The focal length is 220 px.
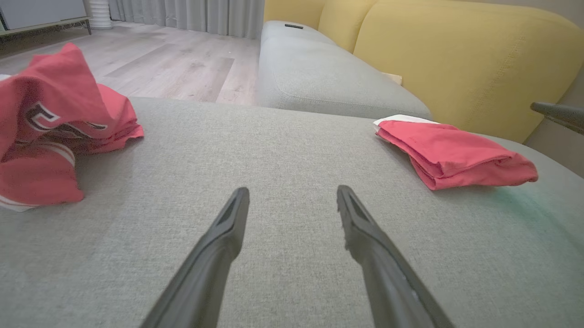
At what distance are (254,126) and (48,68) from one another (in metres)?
0.233

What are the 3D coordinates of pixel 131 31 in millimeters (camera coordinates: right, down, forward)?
(-1911, -1698, 2549)

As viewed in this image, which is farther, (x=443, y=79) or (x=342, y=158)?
(x=443, y=79)

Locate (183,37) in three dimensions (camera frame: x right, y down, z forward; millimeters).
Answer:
(-1339, -1699, 2700)

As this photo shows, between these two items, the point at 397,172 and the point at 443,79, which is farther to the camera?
the point at 443,79

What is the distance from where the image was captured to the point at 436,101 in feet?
2.598

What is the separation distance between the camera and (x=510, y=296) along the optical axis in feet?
0.638

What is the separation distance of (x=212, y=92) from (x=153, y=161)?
4.410ft

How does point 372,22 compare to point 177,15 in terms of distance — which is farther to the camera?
point 177,15

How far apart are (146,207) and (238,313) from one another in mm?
128

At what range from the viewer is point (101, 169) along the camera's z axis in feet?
0.758

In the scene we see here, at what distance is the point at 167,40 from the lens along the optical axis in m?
2.434

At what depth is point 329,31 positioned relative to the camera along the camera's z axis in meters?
2.109

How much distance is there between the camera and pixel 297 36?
4.781 ft

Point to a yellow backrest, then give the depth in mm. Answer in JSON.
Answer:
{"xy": [456, 59], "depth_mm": 726}

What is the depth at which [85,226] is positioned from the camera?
180mm

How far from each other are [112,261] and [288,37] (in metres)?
1.483

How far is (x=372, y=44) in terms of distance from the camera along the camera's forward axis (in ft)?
4.265
